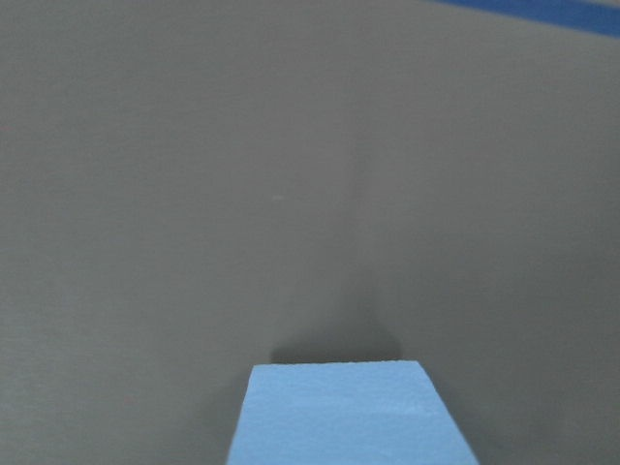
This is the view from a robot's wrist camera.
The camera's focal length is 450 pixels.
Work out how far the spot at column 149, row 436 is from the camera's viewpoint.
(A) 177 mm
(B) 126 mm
(A)
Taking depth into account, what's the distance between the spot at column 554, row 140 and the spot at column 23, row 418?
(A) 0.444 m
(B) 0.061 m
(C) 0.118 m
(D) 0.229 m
(D)
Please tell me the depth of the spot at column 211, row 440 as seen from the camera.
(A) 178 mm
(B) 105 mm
(A)
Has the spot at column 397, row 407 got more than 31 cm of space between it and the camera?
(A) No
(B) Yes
(A)
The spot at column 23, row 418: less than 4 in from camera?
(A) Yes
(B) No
(B)
